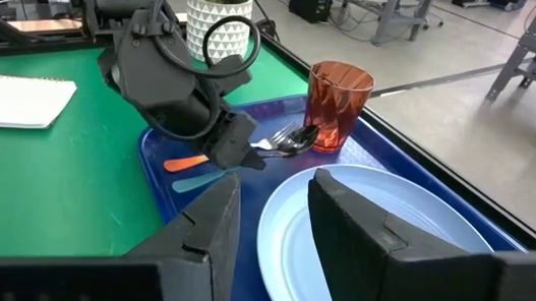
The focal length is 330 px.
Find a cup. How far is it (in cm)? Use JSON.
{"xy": [325, 104], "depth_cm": 45.2}
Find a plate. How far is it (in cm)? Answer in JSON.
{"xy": [289, 261], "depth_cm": 34.1}
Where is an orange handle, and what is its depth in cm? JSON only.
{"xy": [174, 165], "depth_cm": 43.2}
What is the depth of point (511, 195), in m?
1.741
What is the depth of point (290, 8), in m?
3.727
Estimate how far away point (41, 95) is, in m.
0.511
